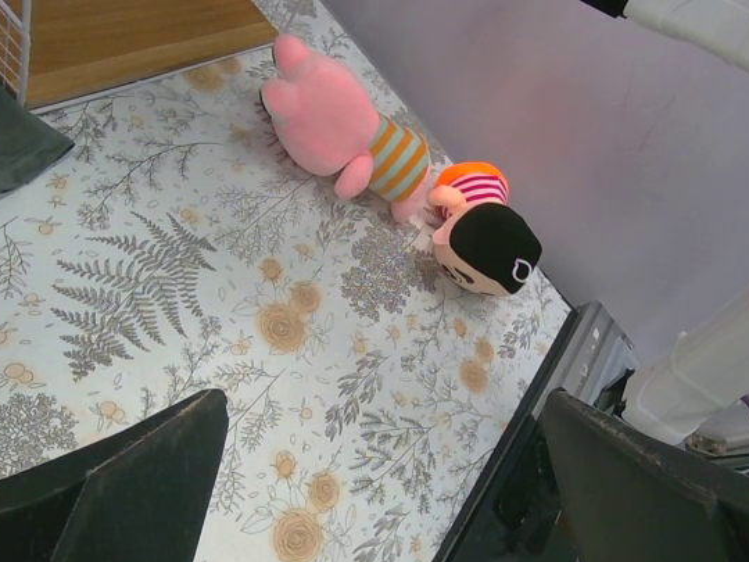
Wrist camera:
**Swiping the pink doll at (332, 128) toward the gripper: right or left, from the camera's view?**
right

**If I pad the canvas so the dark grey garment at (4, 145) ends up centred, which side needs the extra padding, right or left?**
left

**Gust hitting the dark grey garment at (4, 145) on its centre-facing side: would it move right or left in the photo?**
left

